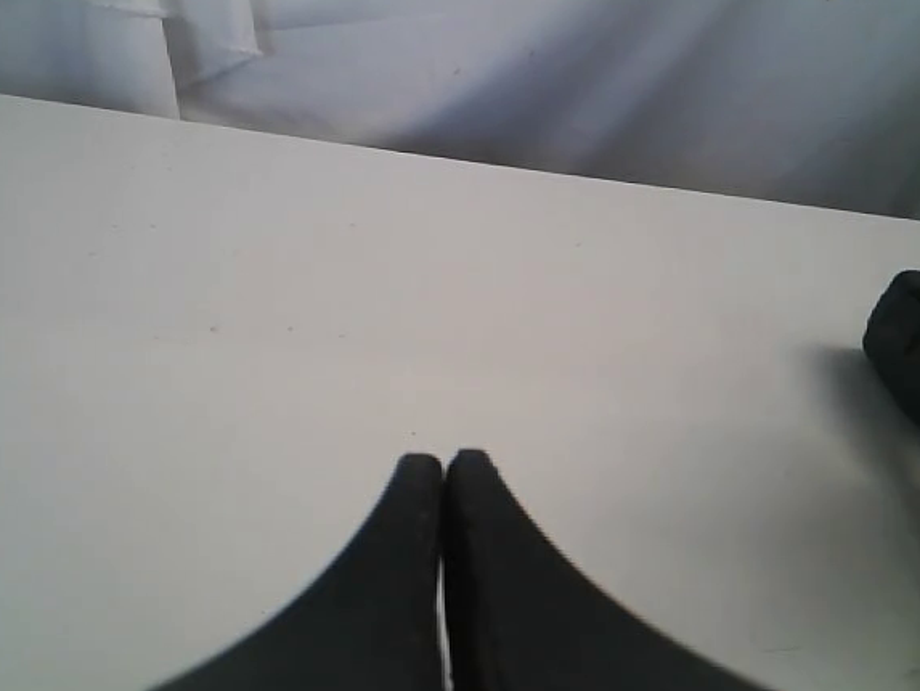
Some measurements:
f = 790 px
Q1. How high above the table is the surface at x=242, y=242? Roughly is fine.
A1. 0 in

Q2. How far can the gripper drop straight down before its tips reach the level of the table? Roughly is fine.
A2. 7 in

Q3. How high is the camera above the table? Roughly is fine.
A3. 11 in

